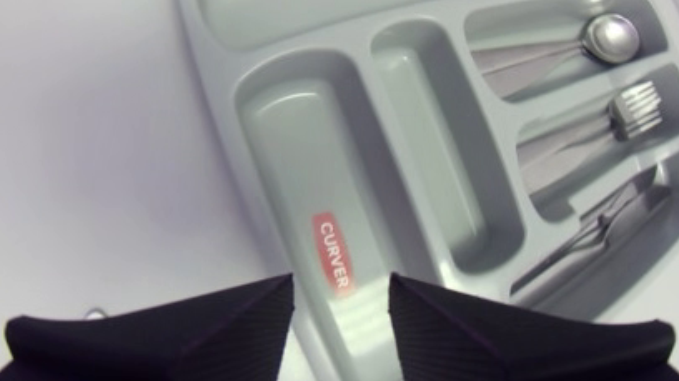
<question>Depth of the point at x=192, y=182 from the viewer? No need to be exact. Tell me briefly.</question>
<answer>18 centimetres, roughly.</answer>
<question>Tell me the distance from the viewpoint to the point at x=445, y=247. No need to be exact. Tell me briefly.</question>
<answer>Roughly 16 centimetres from the viewpoint.</answer>
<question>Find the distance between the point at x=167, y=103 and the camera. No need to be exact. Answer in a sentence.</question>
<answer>I'd say 18 centimetres.</answer>
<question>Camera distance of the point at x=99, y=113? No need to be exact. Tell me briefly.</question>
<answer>Depth: 17 centimetres.</answer>
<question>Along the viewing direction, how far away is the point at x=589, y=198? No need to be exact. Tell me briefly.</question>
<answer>Roughly 21 centimetres.</answer>
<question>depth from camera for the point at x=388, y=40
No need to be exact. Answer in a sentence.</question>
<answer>The depth is 18 centimetres.</answer>
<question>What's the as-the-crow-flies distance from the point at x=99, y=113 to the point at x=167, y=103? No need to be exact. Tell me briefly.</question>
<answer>Close to 4 centimetres.</answer>
